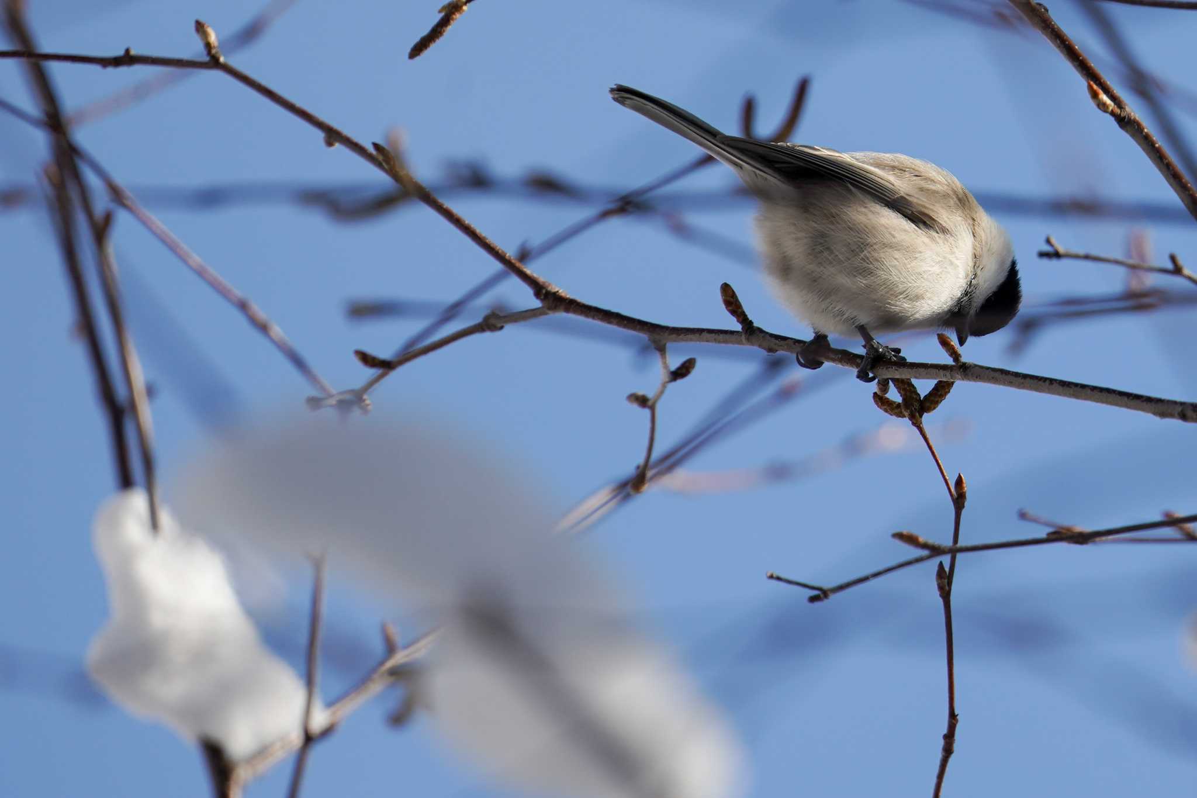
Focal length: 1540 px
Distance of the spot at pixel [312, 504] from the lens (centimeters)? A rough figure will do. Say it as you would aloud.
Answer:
Thirty-one centimetres
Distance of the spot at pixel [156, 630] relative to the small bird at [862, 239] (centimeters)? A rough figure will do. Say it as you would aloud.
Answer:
Nineteen centimetres
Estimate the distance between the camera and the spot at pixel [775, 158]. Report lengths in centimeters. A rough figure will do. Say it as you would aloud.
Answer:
Thirty-eight centimetres
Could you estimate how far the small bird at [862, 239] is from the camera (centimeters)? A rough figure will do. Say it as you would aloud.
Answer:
Thirty-eight centimetres
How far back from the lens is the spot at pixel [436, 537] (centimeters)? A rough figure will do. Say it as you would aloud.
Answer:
Twenty-nine centimetres
